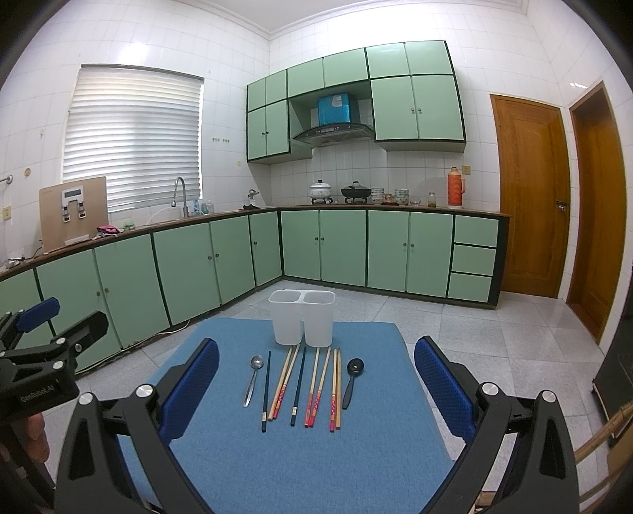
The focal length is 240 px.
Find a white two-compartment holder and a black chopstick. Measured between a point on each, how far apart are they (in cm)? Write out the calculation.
White two-compartment holder: at (297, 311), depth ≈ 54.1 cm
Black chopstick: at (295, 405), depth ≈ 38.0 cm
Offset across the image ≈ 14.6 cm
Depth offset = 54.1 - 38.0 = 16.1 cm
Straight-line distance = sqrt(offset across the image^2 + depth offset^2) = sqrt(14.6^2 + 16.1^2) = 21.7 cm
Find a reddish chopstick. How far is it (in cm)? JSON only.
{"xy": [315, 407], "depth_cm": 37.5}
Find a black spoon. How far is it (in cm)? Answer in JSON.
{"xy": [355, 366], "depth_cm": 46.4}
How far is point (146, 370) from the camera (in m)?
1.064
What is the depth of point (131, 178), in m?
1.474
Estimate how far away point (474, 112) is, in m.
1.621
